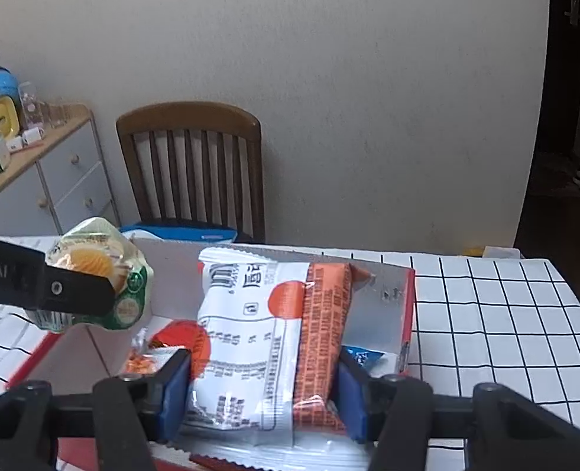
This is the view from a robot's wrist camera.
sensor-to-point (266, 194) distance (centimetres): 128.4
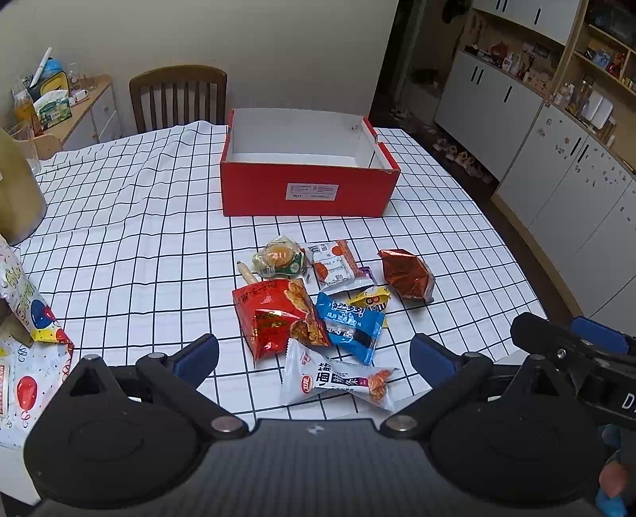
sensor-to-point (346, 193) distance (centimetres): 46.9
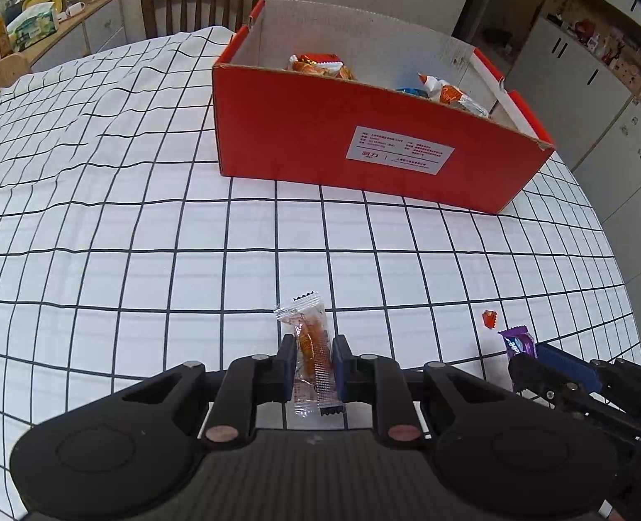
sensor-to-point (307, 271) distance (centimetres): 22.2
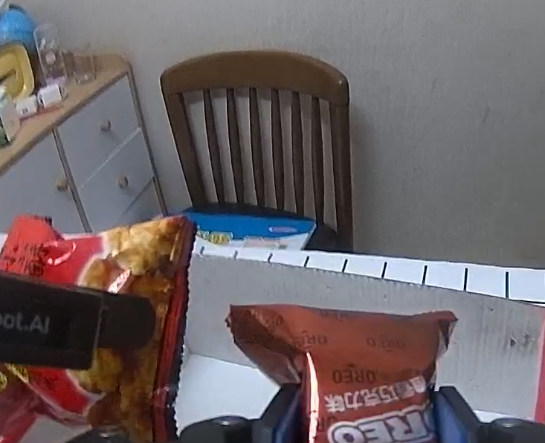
sensor-to-point (233, 47) distance (centimetres): 113.3
